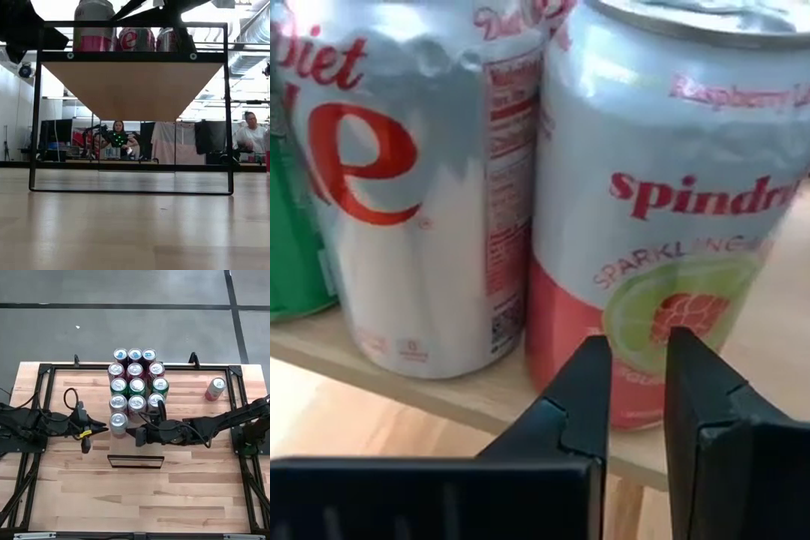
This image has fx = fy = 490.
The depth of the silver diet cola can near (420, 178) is 4.4 in.
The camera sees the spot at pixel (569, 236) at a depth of 4.6 in.
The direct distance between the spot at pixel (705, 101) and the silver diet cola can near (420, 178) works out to 2.5 in.
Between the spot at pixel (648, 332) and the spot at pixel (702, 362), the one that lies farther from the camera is the spot at pixel (648, 332).
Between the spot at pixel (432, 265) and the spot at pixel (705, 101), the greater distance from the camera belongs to the spot at pixel (432, 265).
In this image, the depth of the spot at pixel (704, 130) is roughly 3.5 in.
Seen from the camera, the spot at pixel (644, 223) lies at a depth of 4.0 in.
